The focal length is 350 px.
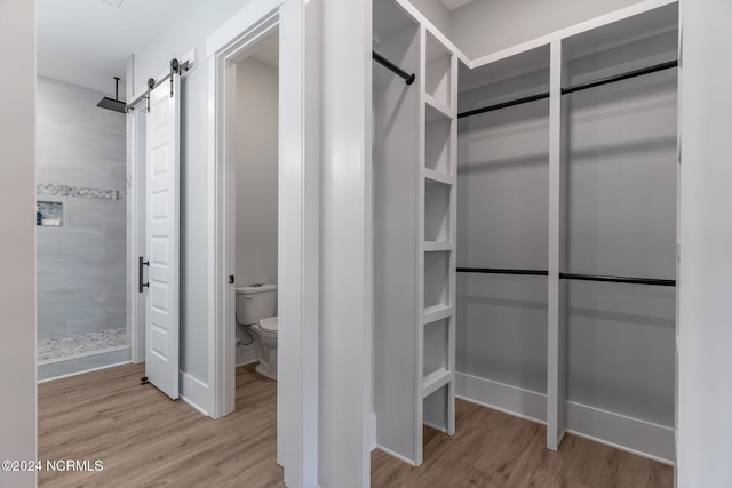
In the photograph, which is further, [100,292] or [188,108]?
[100,292]

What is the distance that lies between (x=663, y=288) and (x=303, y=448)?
189 centimetres

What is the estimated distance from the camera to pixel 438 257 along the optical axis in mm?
1943

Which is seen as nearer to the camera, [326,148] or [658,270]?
[326,148]

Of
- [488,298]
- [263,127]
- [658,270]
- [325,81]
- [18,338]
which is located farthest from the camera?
[263,127]

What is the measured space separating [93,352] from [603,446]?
4121mm

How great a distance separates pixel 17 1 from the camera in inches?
30.2

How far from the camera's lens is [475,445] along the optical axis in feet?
6.11

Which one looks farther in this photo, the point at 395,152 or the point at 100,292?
the point at 100,292

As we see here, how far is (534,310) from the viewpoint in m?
2.17

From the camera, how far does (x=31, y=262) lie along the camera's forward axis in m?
0.80

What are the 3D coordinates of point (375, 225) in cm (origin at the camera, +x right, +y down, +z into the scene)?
(5, -10, 184)

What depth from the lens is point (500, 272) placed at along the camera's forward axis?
2.04 metres

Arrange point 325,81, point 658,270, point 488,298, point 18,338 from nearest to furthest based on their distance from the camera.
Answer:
1. point 18,338
2. point 325,81
3. point 658,270
4. point 488,298

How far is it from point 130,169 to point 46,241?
139 cm

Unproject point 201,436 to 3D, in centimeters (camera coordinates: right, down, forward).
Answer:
(-92, 108, 196)

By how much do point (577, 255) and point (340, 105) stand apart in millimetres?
1571

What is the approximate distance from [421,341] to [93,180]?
13.4 ft

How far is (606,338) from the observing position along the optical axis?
192 cm

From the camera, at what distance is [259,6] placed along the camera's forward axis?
1821mm

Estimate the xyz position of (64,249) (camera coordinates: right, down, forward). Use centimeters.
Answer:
(-315, 6, 367)

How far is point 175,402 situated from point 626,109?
3.25 meters

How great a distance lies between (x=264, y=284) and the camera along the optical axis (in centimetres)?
332
